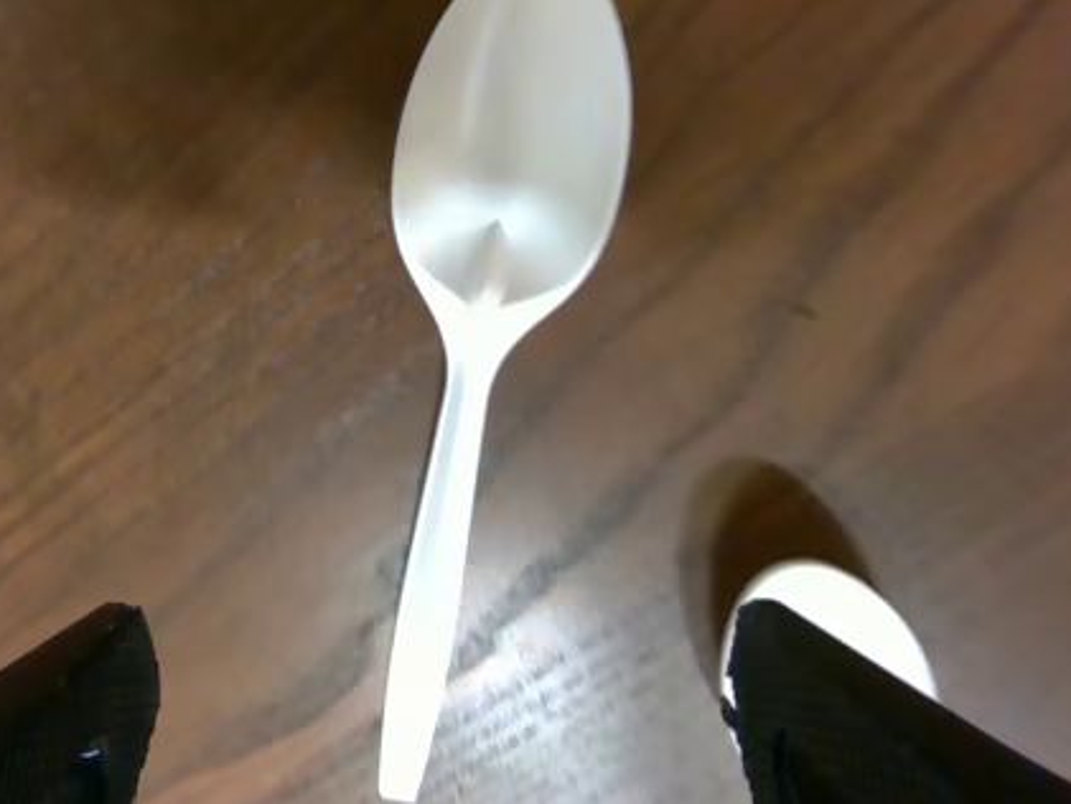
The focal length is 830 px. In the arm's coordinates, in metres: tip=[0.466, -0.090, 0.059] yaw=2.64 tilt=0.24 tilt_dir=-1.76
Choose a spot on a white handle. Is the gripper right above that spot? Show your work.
White handle: pixel (431, 586)
Where the gripper would land: (454, 480)
Error right in the image ≈ -0.004 m
Error up in the image ≈ -0.023 m
Image right, in the arm's axes = (cos(yaw), sin(yaw)) = (cos(2.64), sin(2.64)) = (-0.877, 0.481)
Image up, in the arm's axes = (-sin(yaw), cos(yaw)) = (-0.481, -0.877)
Move = error right × image right + error up × image up = -0.004 × (-0.877, 0.481) + (-0.023) × (-0.481, -0.877) = (0.015, 0.018) m
Goal = tip + move = (0.466, -0.090) + (0.015, 0.018) = (0.481, -0.072) m
Length of the move = √(0.015² + 0.018²) = 0.023 m
Lined up (within 0.02 m)? 0.023 ≥ 0.02, so no
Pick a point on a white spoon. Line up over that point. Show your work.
White spoon: pixel (517, 118)
Where the gripper would land: (454, 480)
Error right in the image ≈ 0.010 m
Error up in the image ≈ 0.066 m
Image right, in the arm's axes = (cos(yaw), sin(yaw)) = (cos(2.64), sin(2.64)) = (-0.877, 0.481)
Image up, in the arm's axes = (-sin(yaw), cos(yaw)) = (-0.481, -0.877)
Move = error right × image right + error up × image up = 0.010 × (-0.877, 0.481) + 0.066 × (-0.481, -0.877) = (-0.041, -0.053) m
Goal = tip + move = (0.466, -0.090) + (-0.041, -0.053) = (0.425, -0.143) m
Length of the move = √((-0.041)² + (-0.053)²) = 0.067 m
Lined up to begin with (within 0.02 m)? 0.067 ≥ 0.02, so no
